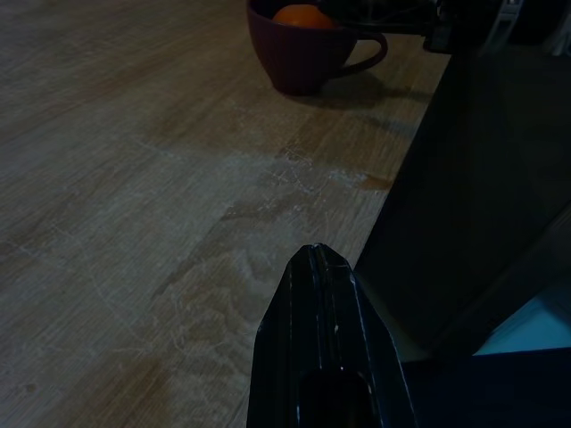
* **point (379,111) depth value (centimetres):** 32.7
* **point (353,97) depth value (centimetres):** 33.8
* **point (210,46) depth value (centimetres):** 39.0
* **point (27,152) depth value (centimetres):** 24.5
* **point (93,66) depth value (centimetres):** 33.9
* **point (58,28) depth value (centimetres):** 39.3
